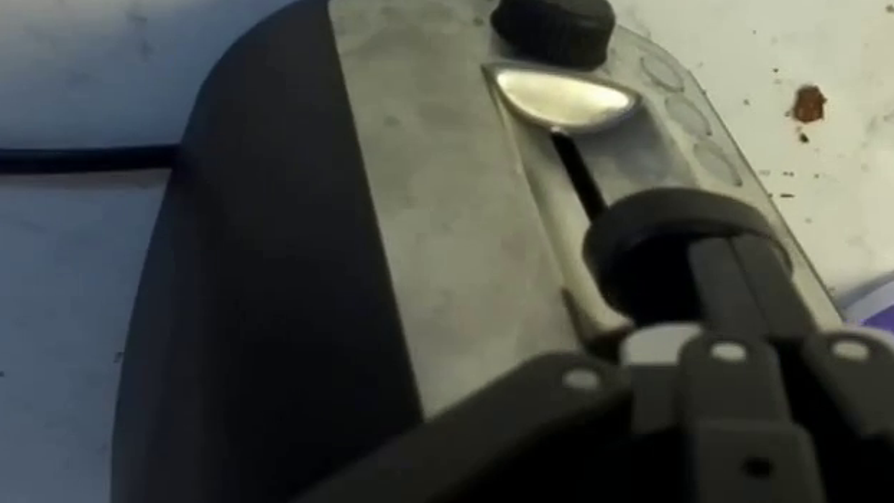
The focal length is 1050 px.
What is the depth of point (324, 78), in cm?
22.7
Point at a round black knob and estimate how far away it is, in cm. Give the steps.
Position in the image: (552, 19)
Edges: (497, 3), (612, 36)
Apparent size = sqrt((612 - 497)**2 + (36 - 3)**2) = 120 px
Physical size ~ 2.8 cm
Depth = focal length * physical size / apparent size = 1050 * 2.8 / 120 = 24.5 cm
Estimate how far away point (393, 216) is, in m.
0.190
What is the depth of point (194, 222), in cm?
23.2
